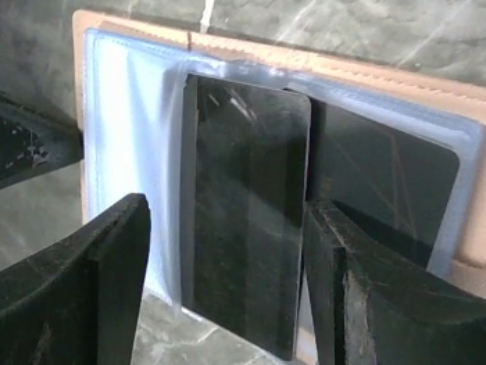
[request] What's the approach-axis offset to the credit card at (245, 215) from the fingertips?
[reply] Roughly 0.3in.
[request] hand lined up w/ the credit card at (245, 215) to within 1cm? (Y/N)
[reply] N.
